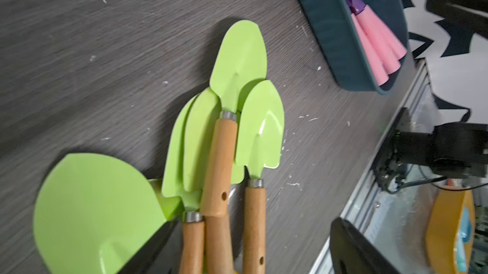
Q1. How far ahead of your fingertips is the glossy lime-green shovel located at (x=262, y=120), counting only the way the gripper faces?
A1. Approximately 15.5 cm.

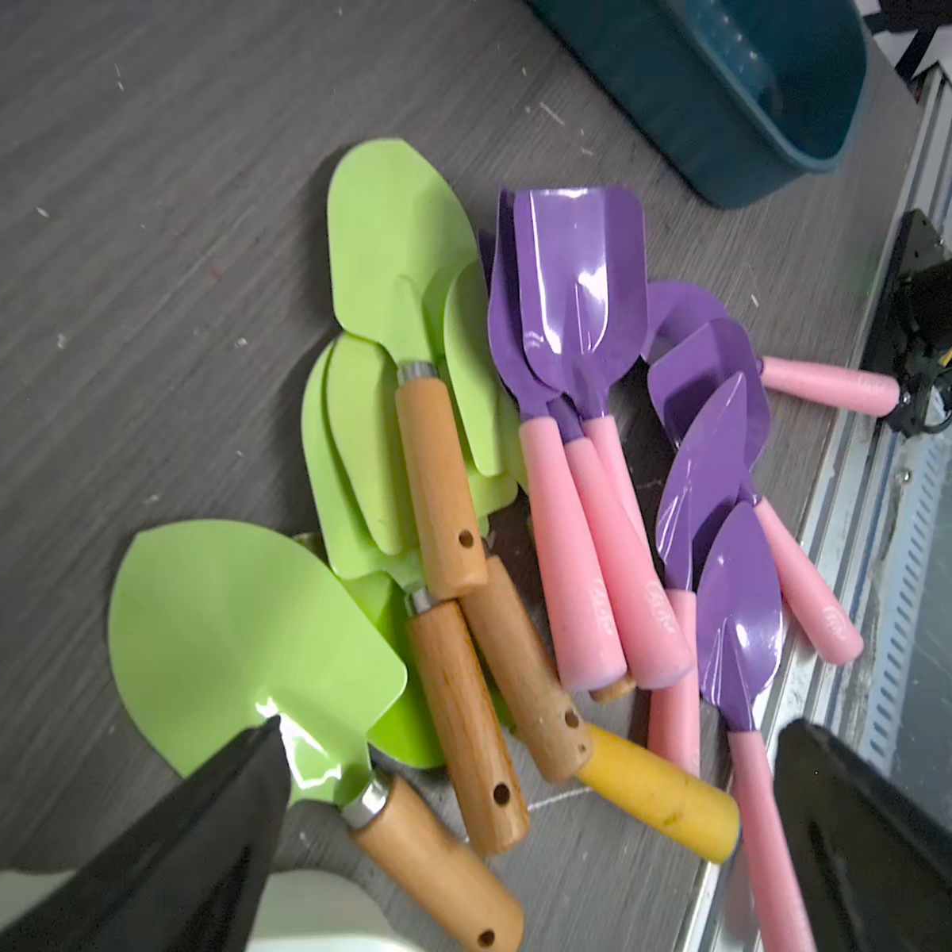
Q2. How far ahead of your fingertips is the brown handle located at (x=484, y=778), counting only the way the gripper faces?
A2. Approximately 5.2 cm.

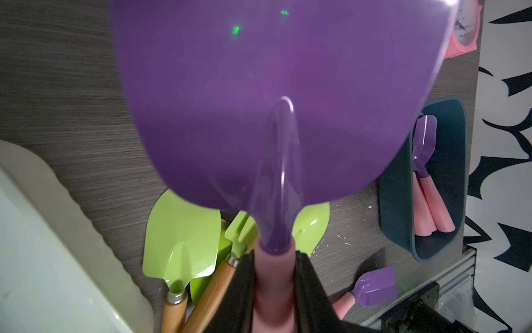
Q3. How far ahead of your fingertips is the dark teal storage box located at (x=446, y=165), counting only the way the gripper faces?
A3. Approximately 24.5 cm.

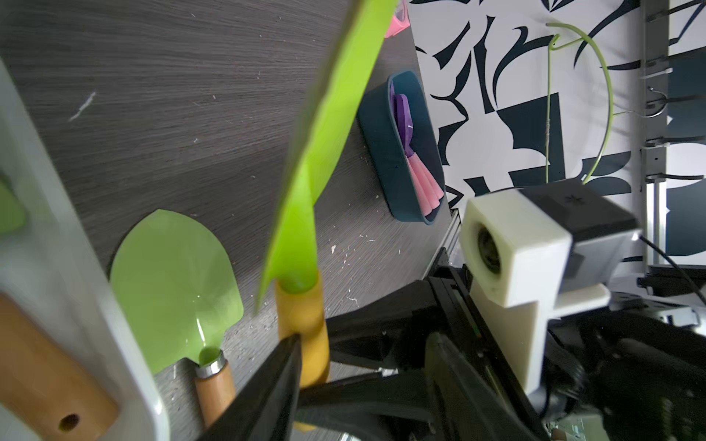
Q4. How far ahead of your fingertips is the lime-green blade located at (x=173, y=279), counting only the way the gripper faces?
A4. Approximately 6.9 cm.

